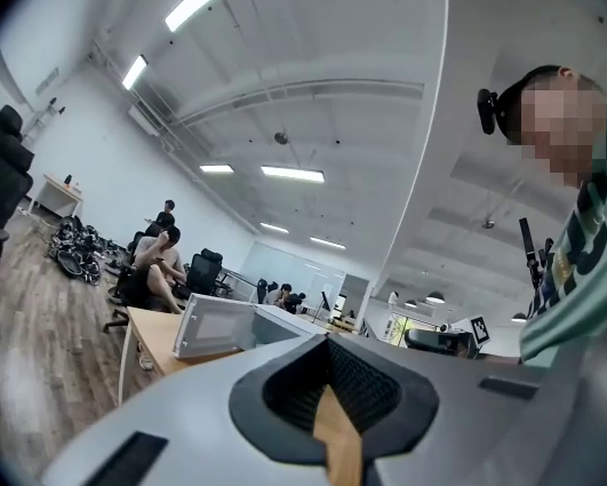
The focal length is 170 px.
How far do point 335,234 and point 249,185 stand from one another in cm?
343.6

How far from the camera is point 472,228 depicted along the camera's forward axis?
8.814 ft

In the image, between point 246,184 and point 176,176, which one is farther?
point 246,184

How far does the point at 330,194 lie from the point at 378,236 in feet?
6.902

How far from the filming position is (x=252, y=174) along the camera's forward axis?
4.853 metres

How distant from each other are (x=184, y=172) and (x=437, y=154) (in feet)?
18.111

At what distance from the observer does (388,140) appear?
88.78 inches

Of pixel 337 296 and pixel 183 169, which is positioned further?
pixel 337 296

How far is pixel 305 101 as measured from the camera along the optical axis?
2217mm

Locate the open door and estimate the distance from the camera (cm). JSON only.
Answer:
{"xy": [220, 325], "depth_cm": 66.5}

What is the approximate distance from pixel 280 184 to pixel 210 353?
4.710 m

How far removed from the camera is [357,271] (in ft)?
18.915

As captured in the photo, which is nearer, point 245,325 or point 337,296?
point 245,325

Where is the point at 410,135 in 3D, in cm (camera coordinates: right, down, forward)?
(151.1, -158.2, 198.8)

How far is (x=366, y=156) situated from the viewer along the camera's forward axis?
8.977 feet

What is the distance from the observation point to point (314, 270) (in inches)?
237.61

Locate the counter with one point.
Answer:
(154,343)

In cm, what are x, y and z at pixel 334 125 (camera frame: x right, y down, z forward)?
(45.6, -189.8, 244.2)

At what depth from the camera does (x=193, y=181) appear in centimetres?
450.7
